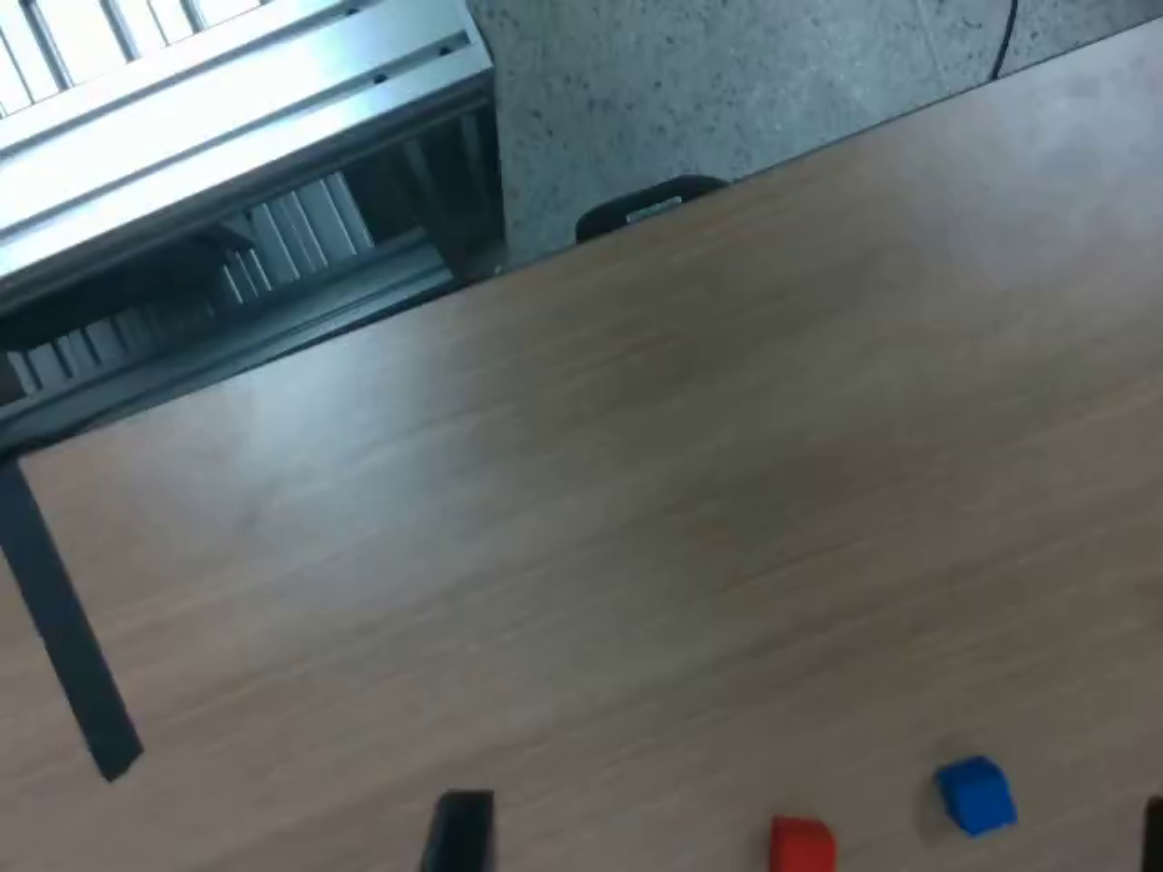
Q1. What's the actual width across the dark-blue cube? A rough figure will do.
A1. 31 millimeters

